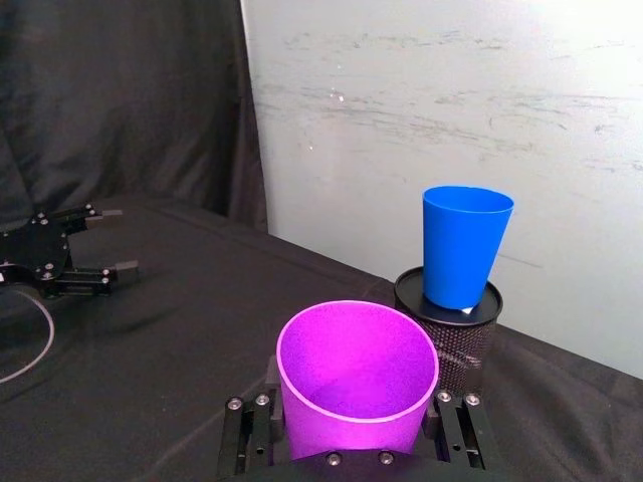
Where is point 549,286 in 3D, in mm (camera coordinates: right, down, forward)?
(377, 74, 649)

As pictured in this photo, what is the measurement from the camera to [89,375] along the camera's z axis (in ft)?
1.203

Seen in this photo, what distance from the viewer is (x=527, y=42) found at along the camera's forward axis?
1.823ft

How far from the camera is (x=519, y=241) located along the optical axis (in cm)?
65.7

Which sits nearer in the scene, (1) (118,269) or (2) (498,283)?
(1) (118,269)

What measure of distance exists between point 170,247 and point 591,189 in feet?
2.048

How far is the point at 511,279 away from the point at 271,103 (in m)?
0.653

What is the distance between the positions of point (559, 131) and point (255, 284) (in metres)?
0.482

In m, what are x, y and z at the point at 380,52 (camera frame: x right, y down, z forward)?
(0.108, -0.342, 0.713)

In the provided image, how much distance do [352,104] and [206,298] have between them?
1.663 ft

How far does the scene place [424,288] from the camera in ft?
1.047

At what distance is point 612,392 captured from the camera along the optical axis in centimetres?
35.0

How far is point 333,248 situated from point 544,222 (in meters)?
0.477

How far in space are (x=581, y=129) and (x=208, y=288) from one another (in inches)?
21.73

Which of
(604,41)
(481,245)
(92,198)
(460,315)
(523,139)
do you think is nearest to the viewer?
(481,245)

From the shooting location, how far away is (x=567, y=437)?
12.17 inches

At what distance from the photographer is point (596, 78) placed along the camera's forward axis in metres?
0.518

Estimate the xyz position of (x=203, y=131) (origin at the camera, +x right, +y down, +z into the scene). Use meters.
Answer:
(-0.263, -0.249, 0.886)

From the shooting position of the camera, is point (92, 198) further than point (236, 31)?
No

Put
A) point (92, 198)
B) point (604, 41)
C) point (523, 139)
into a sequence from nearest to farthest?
point (604, 41), point (523, 139), point (92, 198)

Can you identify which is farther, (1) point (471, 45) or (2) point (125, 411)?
(1) point (471, 45)

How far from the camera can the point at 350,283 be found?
0.513 m

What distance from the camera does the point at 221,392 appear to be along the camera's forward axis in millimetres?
349
